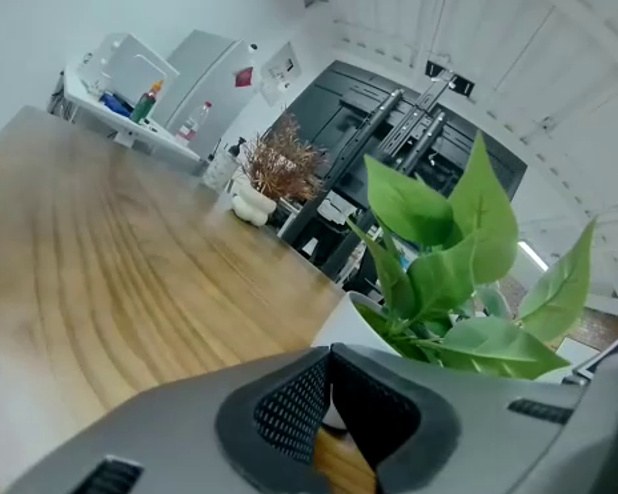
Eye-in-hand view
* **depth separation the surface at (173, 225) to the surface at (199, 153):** 1.208 m.
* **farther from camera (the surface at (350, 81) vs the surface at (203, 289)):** The surface at (350, 81).
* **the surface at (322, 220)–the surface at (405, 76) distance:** 1.909 m.
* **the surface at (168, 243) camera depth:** 0.203 m.
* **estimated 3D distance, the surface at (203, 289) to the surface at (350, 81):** 1.192 m.
